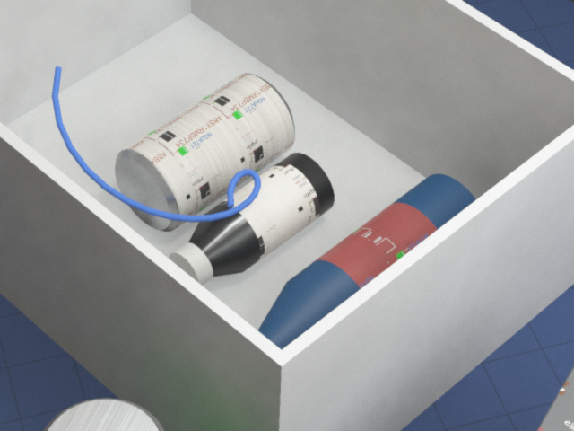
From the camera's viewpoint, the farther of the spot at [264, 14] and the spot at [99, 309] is the spot at [264, 14].
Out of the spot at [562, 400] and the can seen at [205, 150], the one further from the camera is the can seen at [205, 150].
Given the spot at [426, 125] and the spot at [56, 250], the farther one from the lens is the spot at [426, 125].
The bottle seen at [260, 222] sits 112.4cm from the camera.
